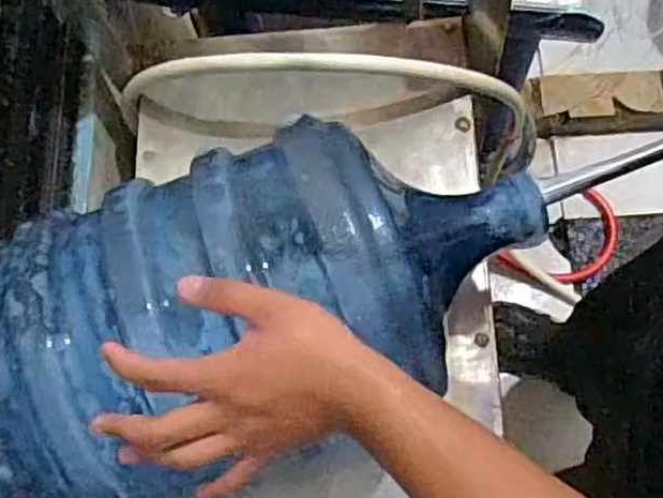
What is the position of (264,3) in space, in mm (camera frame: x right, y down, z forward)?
(-83, -303, 907)

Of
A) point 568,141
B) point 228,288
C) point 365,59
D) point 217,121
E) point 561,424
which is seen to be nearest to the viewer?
point 228,288

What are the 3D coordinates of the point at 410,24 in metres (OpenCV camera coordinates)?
(0.089, -0.252, 0.820)

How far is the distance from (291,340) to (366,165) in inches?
6.59

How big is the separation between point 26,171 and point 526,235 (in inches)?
21.33

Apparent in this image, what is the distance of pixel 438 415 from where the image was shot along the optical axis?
427 mm

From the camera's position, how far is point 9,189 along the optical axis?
31.12 inches

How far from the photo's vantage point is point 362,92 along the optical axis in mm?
801

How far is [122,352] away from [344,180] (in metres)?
0.195

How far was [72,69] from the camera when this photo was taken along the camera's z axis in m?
0.848

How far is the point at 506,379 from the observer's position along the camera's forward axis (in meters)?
1.373

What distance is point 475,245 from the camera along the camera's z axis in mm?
576

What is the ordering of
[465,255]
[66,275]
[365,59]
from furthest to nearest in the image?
[365,59] → [465,255] → [66,275]

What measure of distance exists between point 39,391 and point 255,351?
0.151m

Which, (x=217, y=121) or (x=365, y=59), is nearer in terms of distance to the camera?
(x=365, y=59)

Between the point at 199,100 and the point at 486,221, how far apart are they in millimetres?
374

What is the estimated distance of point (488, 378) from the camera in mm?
701

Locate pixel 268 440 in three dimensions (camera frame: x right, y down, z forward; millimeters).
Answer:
(-39, 118, 457)

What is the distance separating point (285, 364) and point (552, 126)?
118.8 cm

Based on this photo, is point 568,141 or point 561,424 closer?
point 561,424

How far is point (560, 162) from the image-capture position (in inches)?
59.59

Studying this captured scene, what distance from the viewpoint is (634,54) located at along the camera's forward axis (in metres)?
1.479

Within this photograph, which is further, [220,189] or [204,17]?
[204,17]
